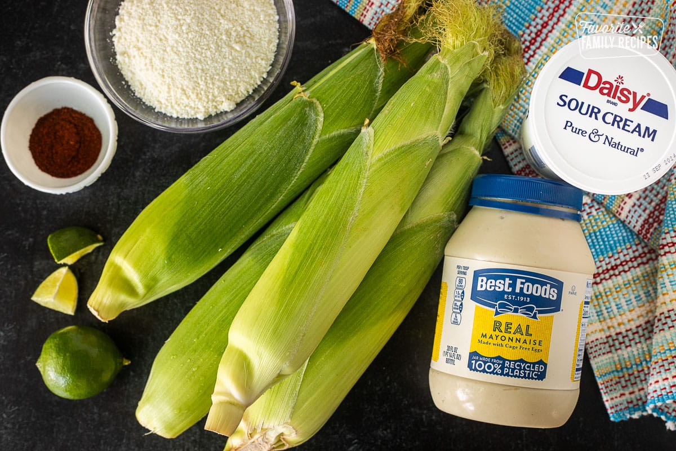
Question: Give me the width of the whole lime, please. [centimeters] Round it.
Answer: 5 centimetres.

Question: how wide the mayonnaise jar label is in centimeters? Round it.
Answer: 10 centimetres.

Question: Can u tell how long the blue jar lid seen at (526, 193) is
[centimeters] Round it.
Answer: 7 centimetres.

